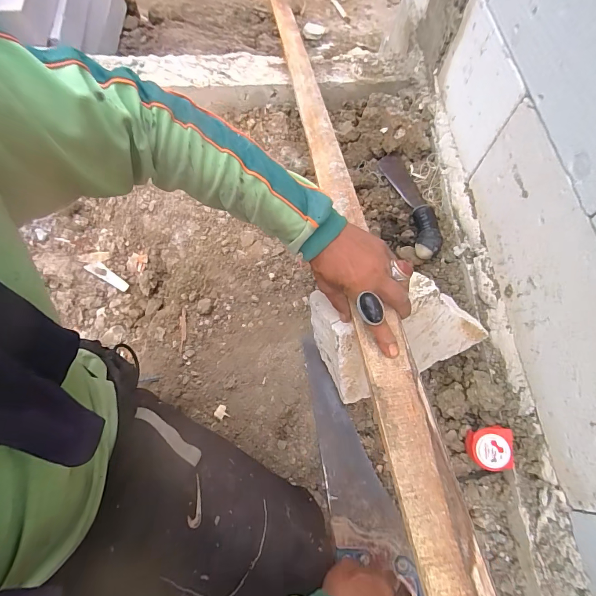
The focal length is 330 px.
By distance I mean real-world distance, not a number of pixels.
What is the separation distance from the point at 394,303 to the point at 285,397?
0.324 m

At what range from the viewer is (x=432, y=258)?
2.330 ft

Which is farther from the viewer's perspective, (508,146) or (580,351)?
(508,146)

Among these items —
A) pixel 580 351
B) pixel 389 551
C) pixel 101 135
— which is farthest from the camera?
pixel 389 551

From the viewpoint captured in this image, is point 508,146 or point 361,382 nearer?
point 361,382

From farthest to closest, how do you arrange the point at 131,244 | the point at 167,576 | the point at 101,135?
1. the point at 131,244
2. the point at 167,576
3. the point at 101,135

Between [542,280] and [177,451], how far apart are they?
1.891 feet

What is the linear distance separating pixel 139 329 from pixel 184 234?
10.07 inches

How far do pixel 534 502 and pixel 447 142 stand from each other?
715 millimetres

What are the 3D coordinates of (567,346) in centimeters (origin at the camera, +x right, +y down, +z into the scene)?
(37.6, 6.8, 46.7)

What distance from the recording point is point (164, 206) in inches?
33.98

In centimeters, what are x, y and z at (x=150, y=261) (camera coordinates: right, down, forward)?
(-38.0, -9.3, 86.0)

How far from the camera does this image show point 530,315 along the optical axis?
53.1 centimetres

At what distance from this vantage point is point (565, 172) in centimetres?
47.1

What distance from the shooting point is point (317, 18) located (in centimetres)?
155.9

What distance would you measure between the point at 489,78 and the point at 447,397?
1.968 ft

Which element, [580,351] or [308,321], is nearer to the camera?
[580,351]

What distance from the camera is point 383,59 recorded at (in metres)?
0.963

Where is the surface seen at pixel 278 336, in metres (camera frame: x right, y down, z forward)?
(-0.039, 0.078, 0.676)

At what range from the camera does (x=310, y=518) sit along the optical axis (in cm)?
48.5

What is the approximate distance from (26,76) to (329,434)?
1.960 feet

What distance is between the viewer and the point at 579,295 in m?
0.454

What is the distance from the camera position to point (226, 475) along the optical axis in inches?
17.35
